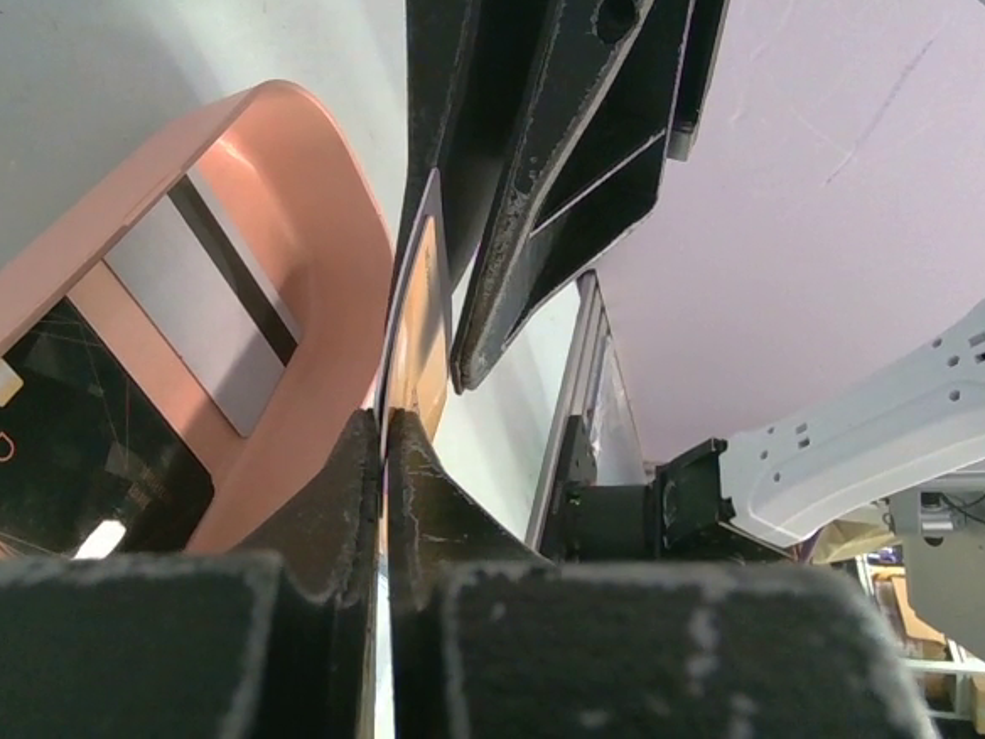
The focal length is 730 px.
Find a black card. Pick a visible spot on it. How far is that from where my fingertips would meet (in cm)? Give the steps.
Where the fingertips would meet: at (384, 423), depth ≈ 14.9 cm
Black card: at (68, 459), depth ≈ 18.1 cm
Ahead = object depth - fingertip depth = 18.1 - 14.9 = 3.2 cm
Right of the fingertips ≈ -7.9 cm
Down from the fingertips ≈ 1.3 cm
Distance = sqrt(ahead^2 + right^2 + down^2) = sqrt(3.2^2 + (-7.9)^2 + 1.3^2) = 8.6 cm
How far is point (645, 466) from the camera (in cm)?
89.8
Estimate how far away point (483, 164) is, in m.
0.168
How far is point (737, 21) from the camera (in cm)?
59.3
